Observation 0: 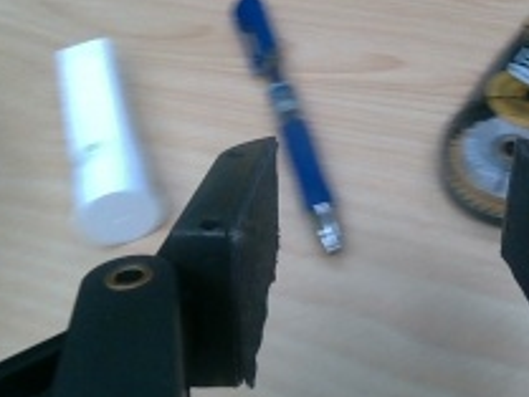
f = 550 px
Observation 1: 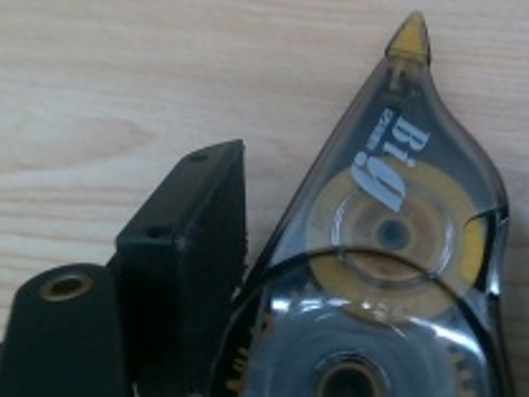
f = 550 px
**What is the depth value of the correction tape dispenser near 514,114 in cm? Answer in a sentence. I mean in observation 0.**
It's about 17.8 cm away.

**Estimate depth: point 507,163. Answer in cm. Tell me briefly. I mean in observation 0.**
Estimated at 17.1 cm.

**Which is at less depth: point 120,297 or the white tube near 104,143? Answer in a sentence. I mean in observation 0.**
Point 120,297 is the nearer one.

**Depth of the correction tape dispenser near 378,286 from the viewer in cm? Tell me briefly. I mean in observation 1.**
Approximately 7.5 cm.

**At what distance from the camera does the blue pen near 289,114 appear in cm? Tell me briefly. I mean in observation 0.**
Somewhere near 20.3 cm.

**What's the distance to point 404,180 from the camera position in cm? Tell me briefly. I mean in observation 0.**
Estimated at 18.9 cm.

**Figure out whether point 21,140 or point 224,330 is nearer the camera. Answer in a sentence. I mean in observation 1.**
The closer one is point 224,330.

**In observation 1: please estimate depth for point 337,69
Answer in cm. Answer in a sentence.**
It's roughly 12.5 cm from the lens.

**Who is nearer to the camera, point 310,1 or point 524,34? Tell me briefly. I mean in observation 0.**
Closer: point 524,34

